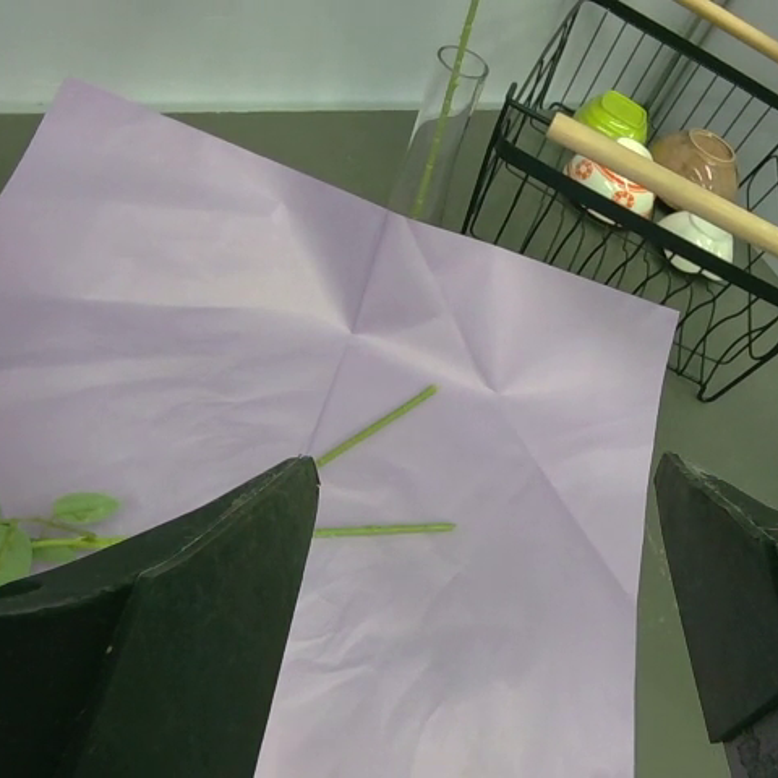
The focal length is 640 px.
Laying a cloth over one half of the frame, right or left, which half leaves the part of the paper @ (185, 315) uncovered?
right
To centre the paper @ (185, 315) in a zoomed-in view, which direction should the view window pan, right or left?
left
